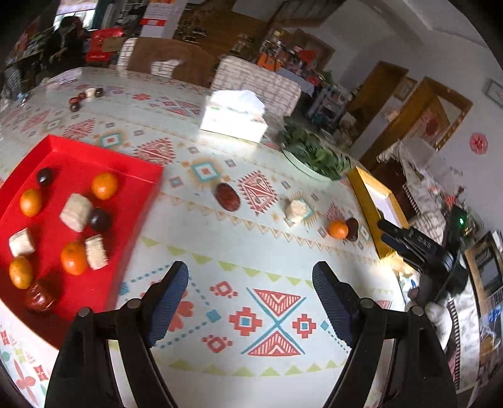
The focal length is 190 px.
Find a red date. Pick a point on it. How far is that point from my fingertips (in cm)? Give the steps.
Where the fingertips would meet: at (250, 262), depth ≈ 13.1 cm
Red date: at (226, 195), depth ≈ 25.8 cm
Ahead = object depth − fingertip depth = 25.8 − 13.1 = 12.7 cm
Right of the fingertips ≈ -3.2 cm
Down from the fingertips ≈ -5.6 cm
Total distance = √(ahead² + right² + down²) = √(12.7² + (-3.2)² + (-5.6)²) = 14.2 cm
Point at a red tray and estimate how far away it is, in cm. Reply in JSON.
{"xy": [94, 156], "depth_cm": 20.1}
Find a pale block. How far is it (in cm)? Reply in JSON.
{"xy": [295, 211], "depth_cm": 30.0}
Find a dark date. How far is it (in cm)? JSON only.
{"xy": [351, 228], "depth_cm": 34.1}
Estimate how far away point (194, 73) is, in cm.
67.7
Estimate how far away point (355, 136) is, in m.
2.89
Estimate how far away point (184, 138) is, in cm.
33.3
